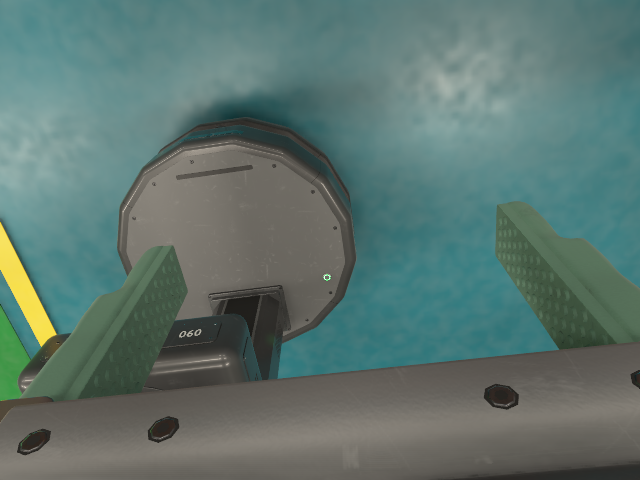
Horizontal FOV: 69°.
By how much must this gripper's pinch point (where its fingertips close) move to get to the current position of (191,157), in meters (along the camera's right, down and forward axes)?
(-0.273, -0.175, 0.808)

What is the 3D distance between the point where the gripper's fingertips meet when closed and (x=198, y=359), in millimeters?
393

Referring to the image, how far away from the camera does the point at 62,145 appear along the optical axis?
3.993 ft

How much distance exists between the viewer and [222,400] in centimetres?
7.5

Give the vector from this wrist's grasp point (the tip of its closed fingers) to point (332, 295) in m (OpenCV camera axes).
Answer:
(0.025, 0.130, 0.961)

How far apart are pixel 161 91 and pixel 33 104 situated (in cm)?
32.8

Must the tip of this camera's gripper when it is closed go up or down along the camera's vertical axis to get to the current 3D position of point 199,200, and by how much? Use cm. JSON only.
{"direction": "up", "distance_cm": 8.9}

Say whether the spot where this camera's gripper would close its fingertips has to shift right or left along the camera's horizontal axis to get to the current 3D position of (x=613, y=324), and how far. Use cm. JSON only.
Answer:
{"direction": "right", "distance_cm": 5.5}

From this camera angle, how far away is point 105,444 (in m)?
0.070

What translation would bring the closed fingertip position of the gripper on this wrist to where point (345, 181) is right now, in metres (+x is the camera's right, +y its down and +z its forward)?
(0.064, -0.161, 1.094)

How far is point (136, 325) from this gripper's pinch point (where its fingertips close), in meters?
0.069

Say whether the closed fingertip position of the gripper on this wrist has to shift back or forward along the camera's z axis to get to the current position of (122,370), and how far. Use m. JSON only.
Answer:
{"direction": "back", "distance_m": 0.046}

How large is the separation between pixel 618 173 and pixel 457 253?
1.525 feet

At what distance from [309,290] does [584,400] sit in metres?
1.060

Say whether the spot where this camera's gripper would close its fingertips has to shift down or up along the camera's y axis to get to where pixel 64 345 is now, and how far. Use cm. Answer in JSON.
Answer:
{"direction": "down", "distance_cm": 2.3}

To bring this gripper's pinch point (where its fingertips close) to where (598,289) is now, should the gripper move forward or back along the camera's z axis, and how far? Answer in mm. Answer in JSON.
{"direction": "back", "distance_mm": 58}

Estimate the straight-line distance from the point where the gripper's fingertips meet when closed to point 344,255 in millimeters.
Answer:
913

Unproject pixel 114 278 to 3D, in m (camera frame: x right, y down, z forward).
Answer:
(-0.616, 0.115, 1.400)

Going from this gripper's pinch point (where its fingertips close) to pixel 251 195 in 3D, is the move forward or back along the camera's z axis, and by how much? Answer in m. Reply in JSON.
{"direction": "forward", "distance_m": 0.845}

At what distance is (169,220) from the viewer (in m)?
1.037
